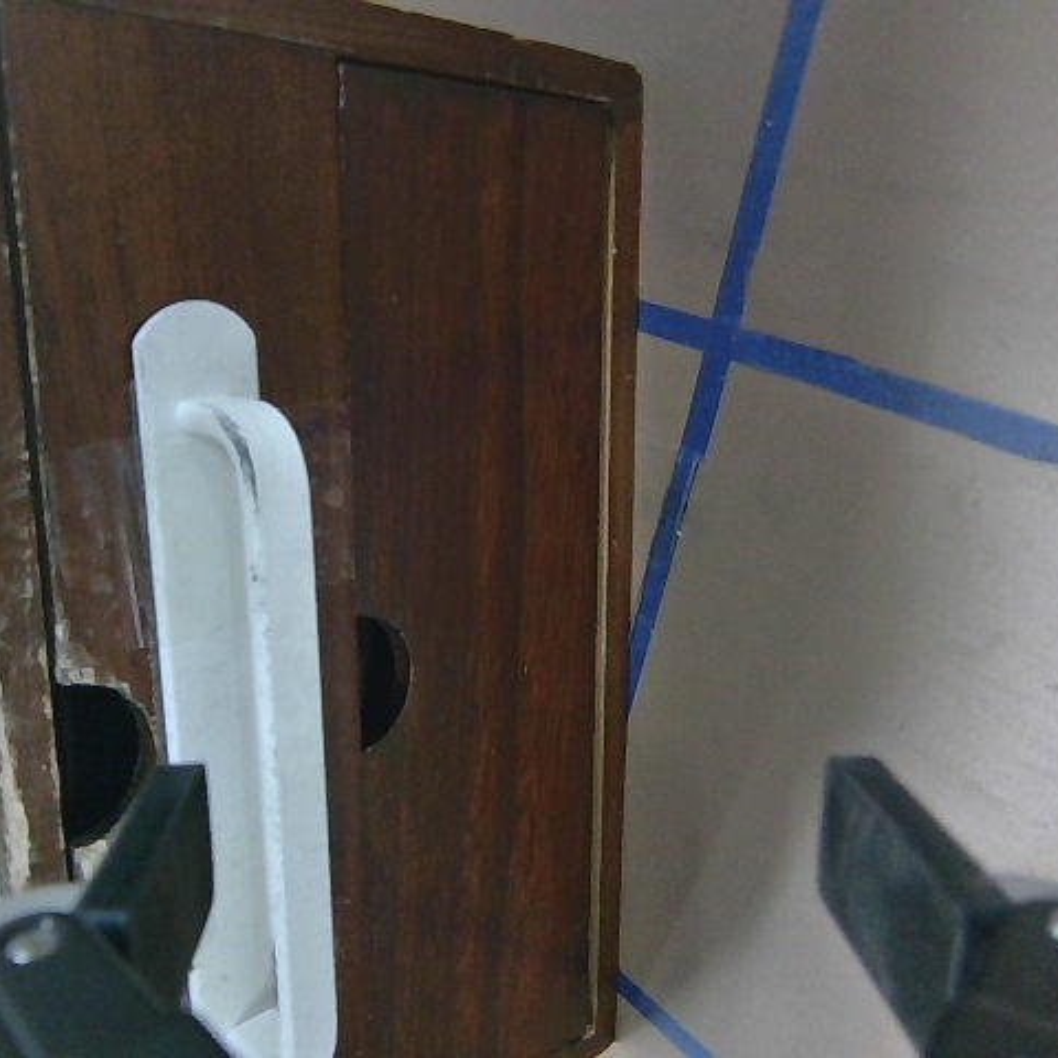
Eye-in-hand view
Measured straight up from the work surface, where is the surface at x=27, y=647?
19.8 centimeters.
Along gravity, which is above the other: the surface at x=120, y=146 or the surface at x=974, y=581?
The surface at x=120, y=146.
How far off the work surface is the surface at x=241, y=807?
15.5 centimeters.
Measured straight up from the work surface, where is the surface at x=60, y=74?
18.0 centimeters.
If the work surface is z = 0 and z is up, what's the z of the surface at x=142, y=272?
16.6 centimeters.
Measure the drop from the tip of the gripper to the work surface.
16.3 centimeters.
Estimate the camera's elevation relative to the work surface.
26.7 centimeters.
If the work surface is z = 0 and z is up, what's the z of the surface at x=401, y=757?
9.9 centimeters.
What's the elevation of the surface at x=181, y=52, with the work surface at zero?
15.3 centimeters.
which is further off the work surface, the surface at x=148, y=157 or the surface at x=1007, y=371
The surface at x=148, y=157.
